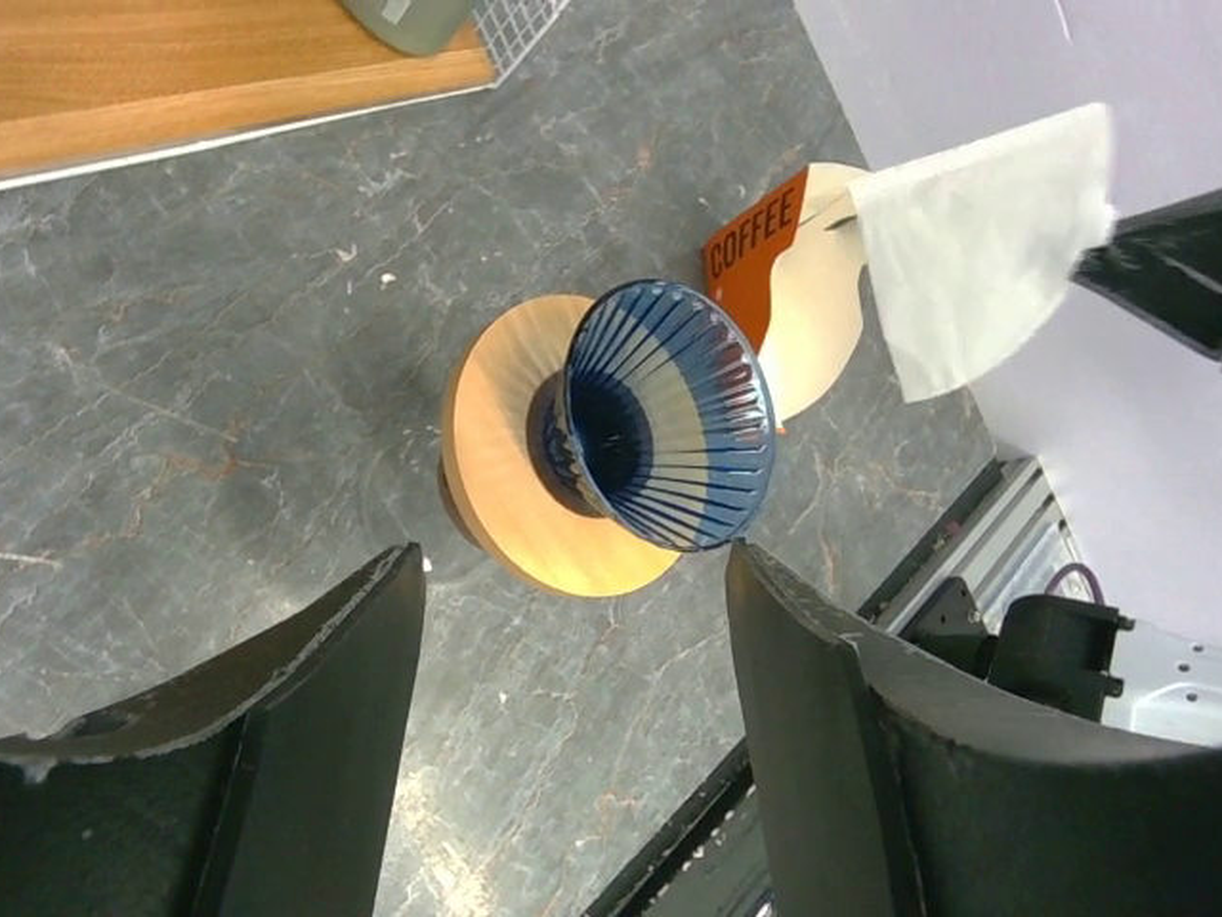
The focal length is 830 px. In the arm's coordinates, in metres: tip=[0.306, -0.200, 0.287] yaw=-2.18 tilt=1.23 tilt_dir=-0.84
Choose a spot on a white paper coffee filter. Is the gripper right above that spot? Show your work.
White paper coffee filter: pixel (984, 214)
Spot straight below the gripper: (245, 643)
Error right in the picture ≈ 0.252 m
Error up in the picture ≈ 0.187 m
Picture right, in the arm's axes = (cos(yaw), sin(yaw)) = (cos(-2.18), sin(-2.18)) = (-0.572, -0.820)
Picture up, in the arm's axes = (-sin(yaw), cos(yaw)) = (0.820, -0.572)
Move = error right × picture right + error up × picture up = 0.252 × (-0.572, -0.820) + 0.187 × (0.820, -0.572) = (0.009, -0.314) m
New position = tip + move = (0.306, -0.200) + (0.009, -0.314) = (0.315, -0.514) m
Distance to move = √(0.009² + (-0.314)²) = 0.314 m
Lined up (within 0.02 m)? 0.314 ≥ 0.02, so no
